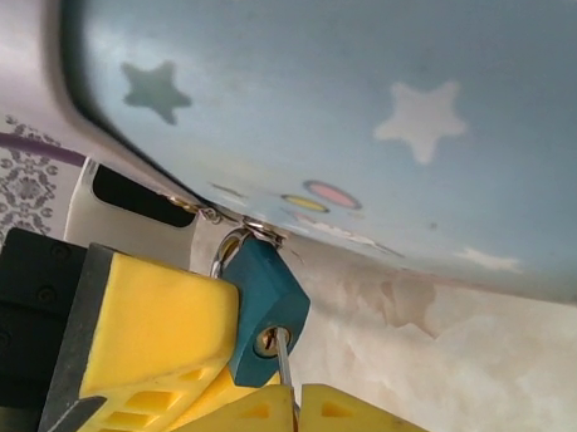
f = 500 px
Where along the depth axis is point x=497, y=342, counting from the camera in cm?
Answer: 17.7
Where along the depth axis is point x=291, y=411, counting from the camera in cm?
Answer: 7.8
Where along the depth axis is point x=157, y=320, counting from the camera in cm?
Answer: 11.1
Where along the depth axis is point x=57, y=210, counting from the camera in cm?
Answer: 69.0
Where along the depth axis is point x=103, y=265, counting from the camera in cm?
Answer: 12.5
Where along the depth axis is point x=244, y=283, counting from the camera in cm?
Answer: 11.3
